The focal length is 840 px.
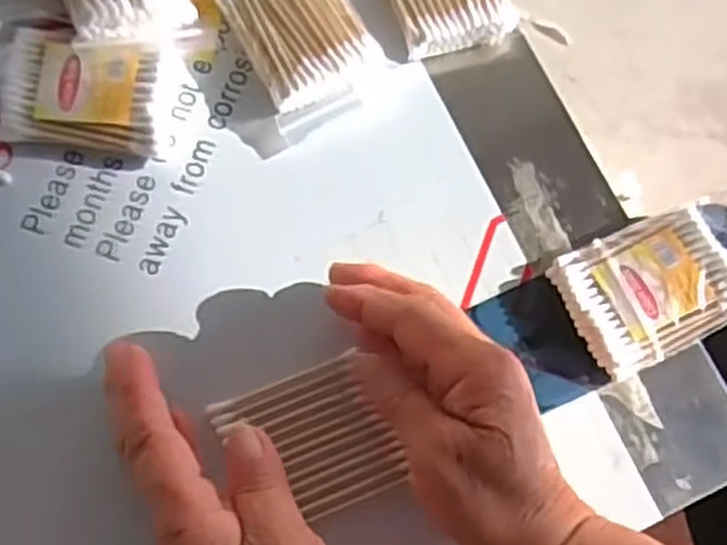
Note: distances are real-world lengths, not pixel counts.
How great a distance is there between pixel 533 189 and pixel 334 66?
0.373 feet

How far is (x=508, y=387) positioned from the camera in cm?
30.9

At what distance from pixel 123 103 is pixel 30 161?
0.176 feet

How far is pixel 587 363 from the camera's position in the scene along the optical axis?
15.18 inches

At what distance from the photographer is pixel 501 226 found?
0.410 meters

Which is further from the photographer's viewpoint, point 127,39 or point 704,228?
point 127,39

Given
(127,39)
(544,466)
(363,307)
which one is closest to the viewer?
(544,466)

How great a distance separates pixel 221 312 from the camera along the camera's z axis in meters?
0.397

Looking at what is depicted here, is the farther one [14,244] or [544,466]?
[14,244]

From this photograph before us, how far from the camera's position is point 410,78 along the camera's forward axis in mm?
432

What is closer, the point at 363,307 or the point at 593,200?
the point at 363,307

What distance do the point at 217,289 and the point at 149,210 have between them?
5.1 cm

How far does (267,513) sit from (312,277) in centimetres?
13.3

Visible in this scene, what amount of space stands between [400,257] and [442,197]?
0.125ft

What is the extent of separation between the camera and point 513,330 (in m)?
0.392

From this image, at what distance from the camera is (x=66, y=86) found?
411 mm

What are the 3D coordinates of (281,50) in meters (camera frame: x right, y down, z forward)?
(-0.038, -0.107, 0.421)

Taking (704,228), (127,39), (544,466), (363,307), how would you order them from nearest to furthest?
(544,466) < (363,307) < (704,228) < (127,39)

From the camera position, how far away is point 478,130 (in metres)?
0.427

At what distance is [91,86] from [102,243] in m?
0.073

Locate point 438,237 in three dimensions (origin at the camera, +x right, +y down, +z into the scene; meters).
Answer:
(0.037, -0.017, 0.409)

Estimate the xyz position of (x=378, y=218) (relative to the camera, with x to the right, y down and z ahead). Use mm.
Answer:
(8, -26, 412)

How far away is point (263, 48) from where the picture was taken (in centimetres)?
42.2
